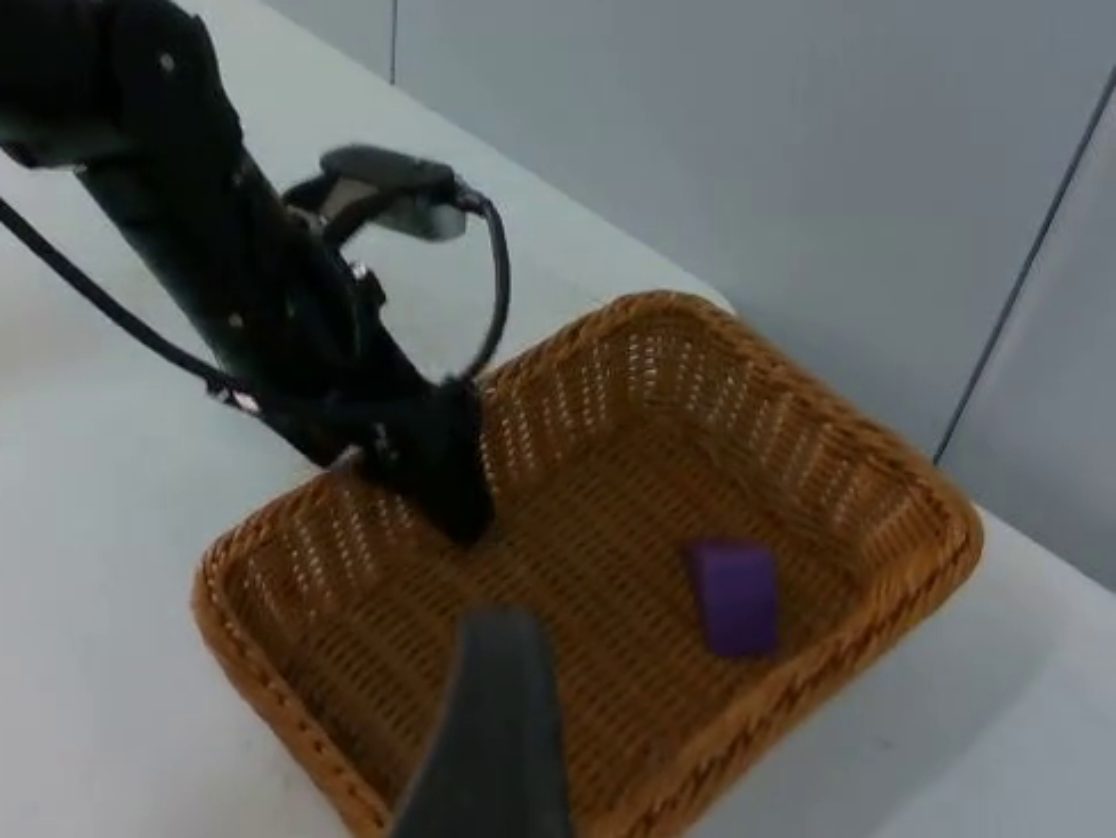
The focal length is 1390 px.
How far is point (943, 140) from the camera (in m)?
0.636
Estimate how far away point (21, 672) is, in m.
0.596
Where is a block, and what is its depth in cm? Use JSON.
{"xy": [733, 594], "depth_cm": 61.5}
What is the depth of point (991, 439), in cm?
69.4
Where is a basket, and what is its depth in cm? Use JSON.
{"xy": [254, 624], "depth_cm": 58.6}
